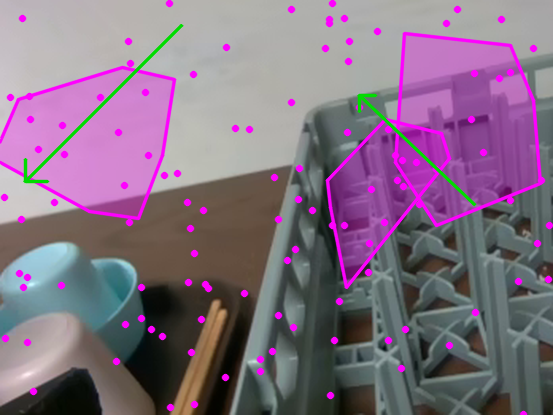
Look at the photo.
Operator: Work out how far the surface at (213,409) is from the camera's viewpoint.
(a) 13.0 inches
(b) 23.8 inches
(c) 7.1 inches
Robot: a
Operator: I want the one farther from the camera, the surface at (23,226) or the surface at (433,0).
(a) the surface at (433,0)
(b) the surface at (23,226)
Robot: b
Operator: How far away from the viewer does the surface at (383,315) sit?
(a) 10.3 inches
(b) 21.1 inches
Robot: a
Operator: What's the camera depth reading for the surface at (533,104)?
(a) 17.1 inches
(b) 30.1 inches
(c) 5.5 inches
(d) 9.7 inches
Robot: a
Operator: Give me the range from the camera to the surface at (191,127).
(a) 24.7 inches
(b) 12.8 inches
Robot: a
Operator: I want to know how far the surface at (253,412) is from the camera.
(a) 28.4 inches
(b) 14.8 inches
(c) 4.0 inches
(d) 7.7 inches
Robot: d
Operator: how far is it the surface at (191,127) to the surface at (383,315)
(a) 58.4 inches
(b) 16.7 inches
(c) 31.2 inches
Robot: b
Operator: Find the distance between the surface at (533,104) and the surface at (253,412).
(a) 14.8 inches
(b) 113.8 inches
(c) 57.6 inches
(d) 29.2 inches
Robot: a
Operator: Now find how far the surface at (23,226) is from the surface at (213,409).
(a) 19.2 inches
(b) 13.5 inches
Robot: a
